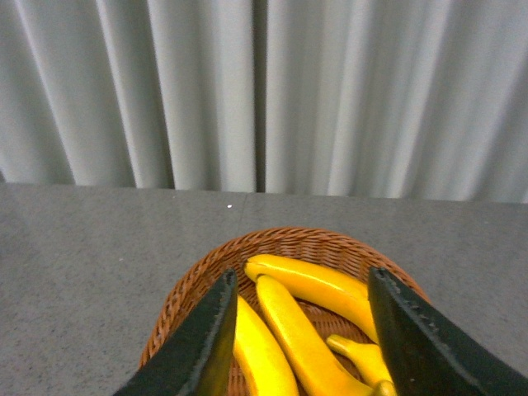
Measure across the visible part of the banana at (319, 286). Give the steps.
Actual size ~ 4.2 cm
Edges: (312, 302), (329, 268)
Apparent size = sqrt((329 - 312)**2 + (302 - 268)**2) = 38 px
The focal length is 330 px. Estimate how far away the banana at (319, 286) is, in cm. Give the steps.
Depth = focal length * actual size / apparent size = 330 * 4.2 / 38 = 36.5 cm
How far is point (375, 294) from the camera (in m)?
0.092
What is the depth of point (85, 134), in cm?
59.3
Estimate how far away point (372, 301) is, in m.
0.096
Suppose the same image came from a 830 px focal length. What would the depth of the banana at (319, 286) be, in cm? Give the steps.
Depth = focal length * actual size / apparent size = 830 * 4.2 / 38 = 91.7 cm
